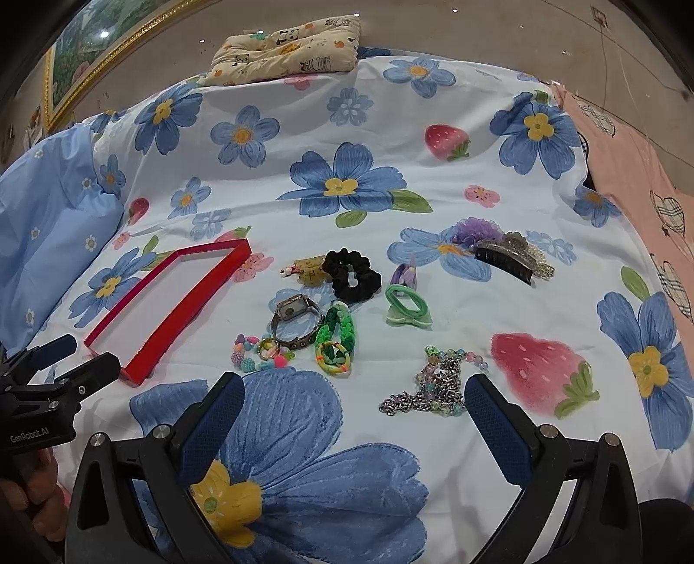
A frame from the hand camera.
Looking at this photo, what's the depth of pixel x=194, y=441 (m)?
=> 0.064 m.
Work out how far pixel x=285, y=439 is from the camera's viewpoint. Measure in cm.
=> 17.0 cm.
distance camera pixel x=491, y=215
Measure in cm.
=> 45.1 cm.
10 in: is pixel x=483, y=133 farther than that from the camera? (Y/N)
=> Y.
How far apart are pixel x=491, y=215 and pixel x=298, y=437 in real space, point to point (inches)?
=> 19.3 in.
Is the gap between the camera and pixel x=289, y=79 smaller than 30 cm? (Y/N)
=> N.
